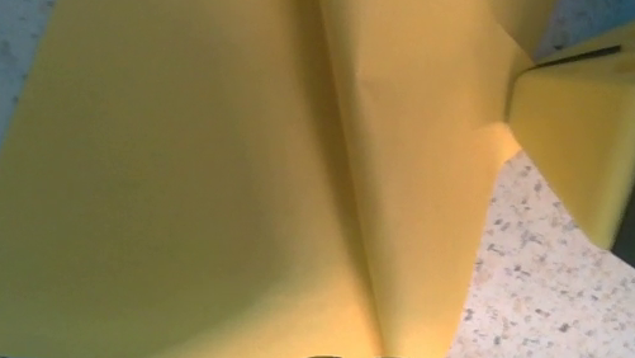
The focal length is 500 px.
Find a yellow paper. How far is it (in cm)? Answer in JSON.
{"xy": [259, 142], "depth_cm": 9.6}
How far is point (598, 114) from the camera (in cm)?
9.1
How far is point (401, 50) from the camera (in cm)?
10.5
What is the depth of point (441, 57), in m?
0.11
